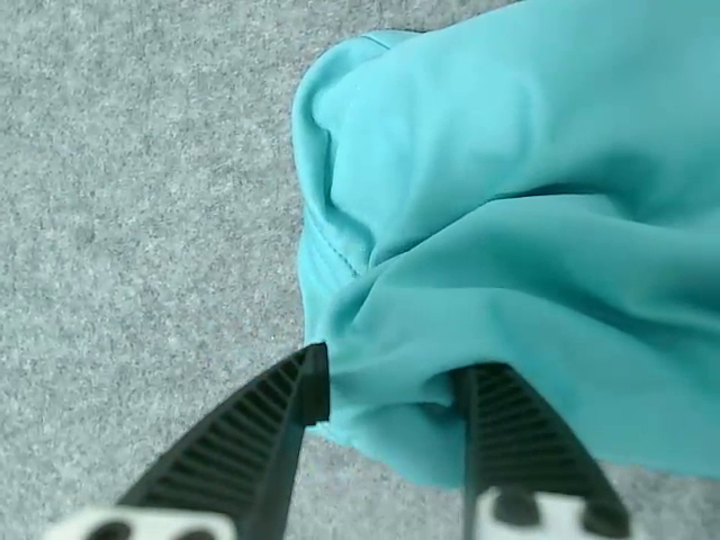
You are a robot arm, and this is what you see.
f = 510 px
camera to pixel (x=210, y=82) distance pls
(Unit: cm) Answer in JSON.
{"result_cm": 17.6}
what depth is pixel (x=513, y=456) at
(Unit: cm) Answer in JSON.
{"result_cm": 8.8}
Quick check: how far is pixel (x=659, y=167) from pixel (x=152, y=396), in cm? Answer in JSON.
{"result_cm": 18.3}
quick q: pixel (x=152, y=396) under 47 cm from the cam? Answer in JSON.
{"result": true}
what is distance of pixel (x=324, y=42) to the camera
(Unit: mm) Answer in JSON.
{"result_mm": 169}
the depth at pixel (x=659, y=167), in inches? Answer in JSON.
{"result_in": 5.2}
